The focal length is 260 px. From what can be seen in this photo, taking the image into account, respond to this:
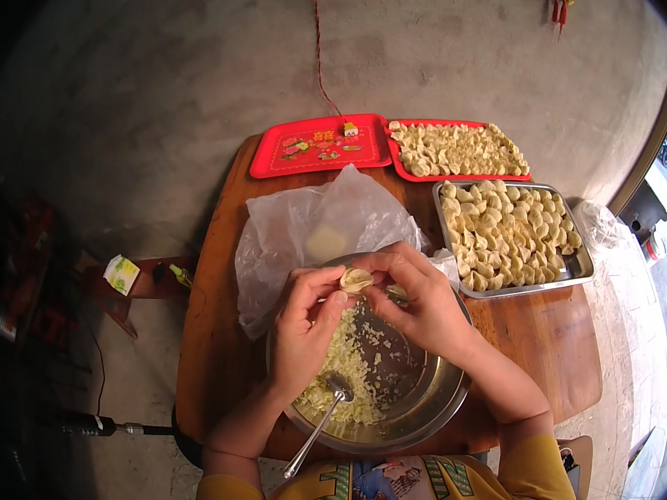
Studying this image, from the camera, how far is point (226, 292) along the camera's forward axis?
474mm

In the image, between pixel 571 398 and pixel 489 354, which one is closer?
pixel 489 354

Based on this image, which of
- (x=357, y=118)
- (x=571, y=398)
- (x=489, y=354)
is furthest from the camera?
(x=357, y=118)

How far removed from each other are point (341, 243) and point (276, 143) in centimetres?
43.7

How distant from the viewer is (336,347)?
380 mm

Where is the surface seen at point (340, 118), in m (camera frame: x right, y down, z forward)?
(0.018, -0.405, 0.720)

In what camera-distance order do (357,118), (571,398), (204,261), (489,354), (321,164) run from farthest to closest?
(357,118), (321,164), (204,261), (571,398), (489,354)

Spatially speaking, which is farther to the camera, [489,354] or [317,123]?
[317,123]

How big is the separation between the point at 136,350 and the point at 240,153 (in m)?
1.296

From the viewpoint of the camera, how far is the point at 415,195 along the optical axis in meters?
0.529

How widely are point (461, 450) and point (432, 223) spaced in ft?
1.415

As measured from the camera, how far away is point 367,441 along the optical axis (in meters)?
0.299

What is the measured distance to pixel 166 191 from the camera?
980 millimetres

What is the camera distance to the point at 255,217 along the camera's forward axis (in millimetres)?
500

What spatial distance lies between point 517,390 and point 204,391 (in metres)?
0.490

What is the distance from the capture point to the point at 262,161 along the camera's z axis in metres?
0.643

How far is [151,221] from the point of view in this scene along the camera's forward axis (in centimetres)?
114.3

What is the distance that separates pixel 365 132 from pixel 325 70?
22.6 cm

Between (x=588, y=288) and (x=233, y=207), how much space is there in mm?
1763

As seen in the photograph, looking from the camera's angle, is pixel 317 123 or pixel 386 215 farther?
pixel 317 123

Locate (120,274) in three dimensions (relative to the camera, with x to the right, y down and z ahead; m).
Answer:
(-0.799, 0.085, 0.710)

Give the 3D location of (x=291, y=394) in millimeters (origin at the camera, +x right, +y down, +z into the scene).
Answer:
(-43, 144, 226)

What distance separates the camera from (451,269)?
0.360 metres
